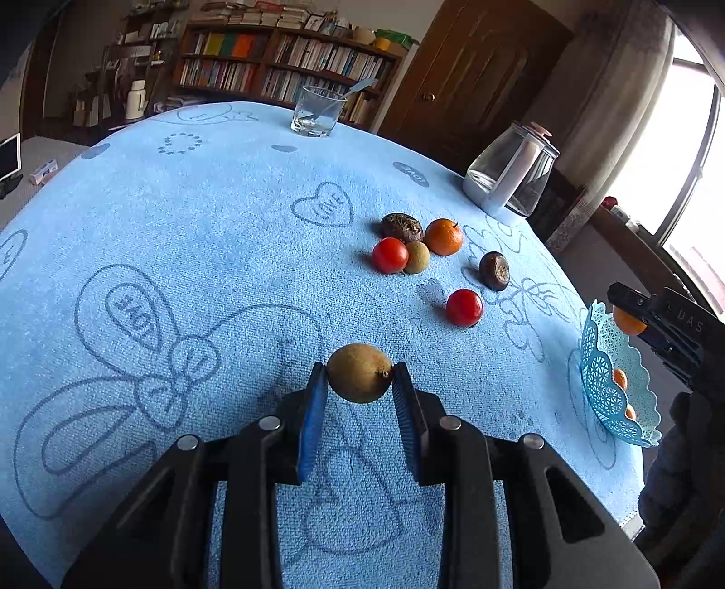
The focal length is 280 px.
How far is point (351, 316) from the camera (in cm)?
17.6
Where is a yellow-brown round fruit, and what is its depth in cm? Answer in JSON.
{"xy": [360, 372], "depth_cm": 10.9}
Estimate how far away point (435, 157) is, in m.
1.707
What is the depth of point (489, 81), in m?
1.255
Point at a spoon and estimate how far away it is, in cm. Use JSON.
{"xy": [362, 86], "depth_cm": 32.0}
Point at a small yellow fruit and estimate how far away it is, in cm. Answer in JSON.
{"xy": [417, 257], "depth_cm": 22.3}
